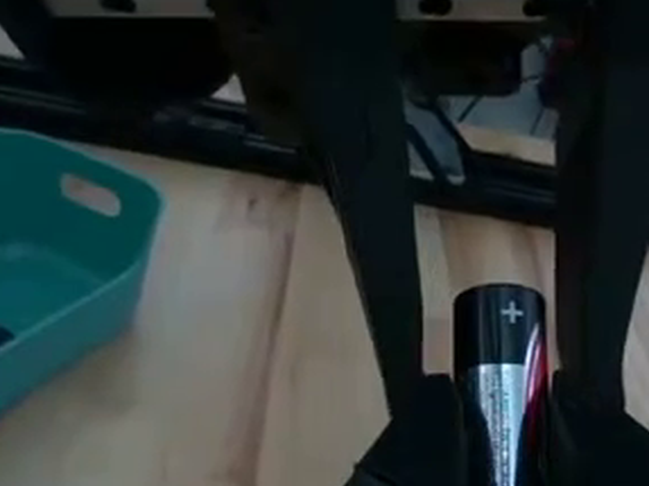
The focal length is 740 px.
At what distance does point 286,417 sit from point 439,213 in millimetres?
229

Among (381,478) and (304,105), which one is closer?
(381,478)

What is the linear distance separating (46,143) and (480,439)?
30.7 centimetres

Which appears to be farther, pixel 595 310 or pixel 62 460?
pixel 62 460

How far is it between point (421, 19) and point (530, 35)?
0.02 meters

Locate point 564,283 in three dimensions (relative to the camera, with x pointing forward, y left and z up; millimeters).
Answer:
(119, -40, -7)

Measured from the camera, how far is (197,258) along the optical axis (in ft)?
1.32

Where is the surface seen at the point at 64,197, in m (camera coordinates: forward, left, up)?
(0.360, 0.119, 0.020)

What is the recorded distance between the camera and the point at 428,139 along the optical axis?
52.0 cm

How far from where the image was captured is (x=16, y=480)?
0.26 m

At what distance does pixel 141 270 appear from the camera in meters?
0.32

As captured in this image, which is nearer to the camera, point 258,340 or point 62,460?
point 62,460

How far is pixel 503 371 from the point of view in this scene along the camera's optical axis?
9.9cm

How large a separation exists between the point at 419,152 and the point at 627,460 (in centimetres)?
45.0

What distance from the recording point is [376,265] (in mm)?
110

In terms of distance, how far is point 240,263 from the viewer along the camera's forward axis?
40.4 cm

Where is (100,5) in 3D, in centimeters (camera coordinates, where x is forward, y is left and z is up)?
(14.5, 4.1, 4.4)

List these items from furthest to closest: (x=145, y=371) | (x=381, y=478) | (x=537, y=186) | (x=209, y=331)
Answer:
(x=537, y=186) → (x=209, y=331) → (x=145, y=371) → (x=381, y=478)

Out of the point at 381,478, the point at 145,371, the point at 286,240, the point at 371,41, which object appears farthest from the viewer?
the point at 286,240

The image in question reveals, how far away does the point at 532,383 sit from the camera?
0.323 feet

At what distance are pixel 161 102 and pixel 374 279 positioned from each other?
8.3 cm

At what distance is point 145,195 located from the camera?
1.100 ft
